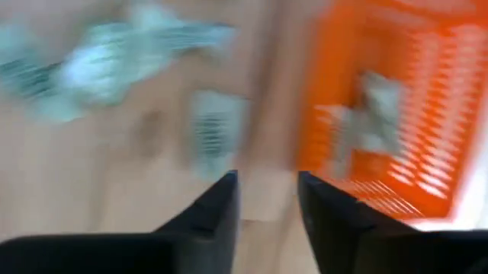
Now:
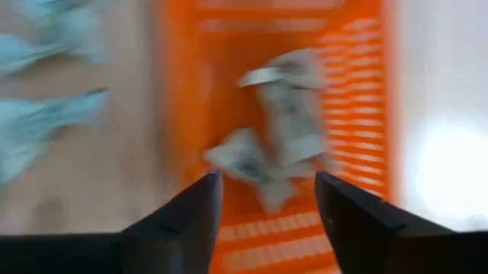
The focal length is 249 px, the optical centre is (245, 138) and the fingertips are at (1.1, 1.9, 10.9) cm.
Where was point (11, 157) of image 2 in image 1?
[142, 62]
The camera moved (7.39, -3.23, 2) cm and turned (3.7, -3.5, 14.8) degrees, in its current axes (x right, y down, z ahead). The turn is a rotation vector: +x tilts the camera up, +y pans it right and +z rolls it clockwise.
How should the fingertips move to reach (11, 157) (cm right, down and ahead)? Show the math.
In image 1: (142, 62)
Lens distortion: small
Without the rotation = (142, 62) rotated by (-3.7, 3.5, -14.8) degrees = (147, 106)
Parallax in x = 147 - 11 = 136 px
Pixels from centre = 147 - 245 = -98 px
Depth = (focal length * move right - pixels from centre * move ahead) / parallax = (249 * 7.39 - (-98) * 2) / 136 = (1840.11 - (-196)) / 136 = 2036.11 / 136 = 15.0 cm
Right of the camera: about -14.3 cm
Down from the camera: about 1.2 cm
From the fingertips = (right, down, depth) - fingertips = (-14.3, 1.2, 15.0) - (1.1, 1.9, 10.9) = (-15.4, -0.7, 4.1) cm
Between the fingers? no
